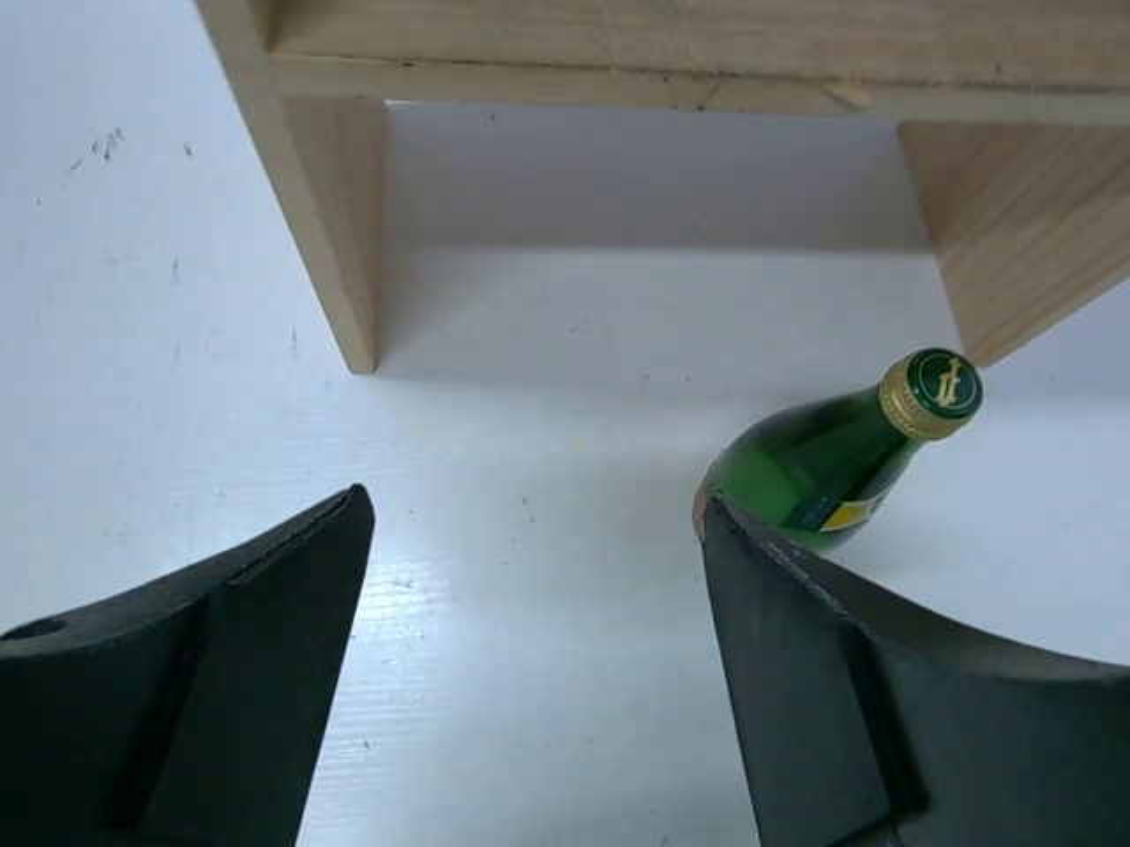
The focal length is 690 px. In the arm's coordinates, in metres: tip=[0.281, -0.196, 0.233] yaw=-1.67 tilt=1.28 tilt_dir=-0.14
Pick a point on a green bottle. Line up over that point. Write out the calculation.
Green bottle: at (814, 468)
Spot straight below the gripper: (491, 629)
Offset right in the image ≈ 0.115 m
Offset up in the image ≈ 0.049 m
Image right, in the arm's axes = (cos(yaw), sin(yaw)) = (cos(-1.67), sin(-1.67)) = (-0.099, -0.995)
Image up, in the arm's axes = (-sin(yaw), cos(yaw)) = (0.995, -0.099)
Move = offset right × image right + offset up × image up = 0.115 × (-0.099, -0.995) + 0.049 × (0.995, -0.099) = (0.037, -0.119) m
New position = tip + move = (0.281, -0.196) + (0.037, -0.119) = (0.318, -0.315) m
Length of the move = √(0.037² + (-0.119)²) = 0.125 m
Lined up before the move (within 0.02 m)? 0.125 ≥ 0.02, so no
